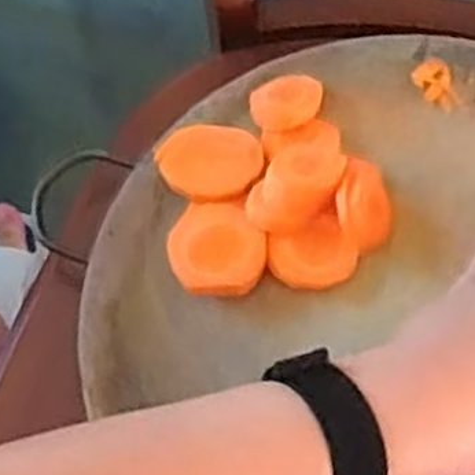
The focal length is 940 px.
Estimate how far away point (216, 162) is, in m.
0.516
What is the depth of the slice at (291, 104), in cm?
54.7
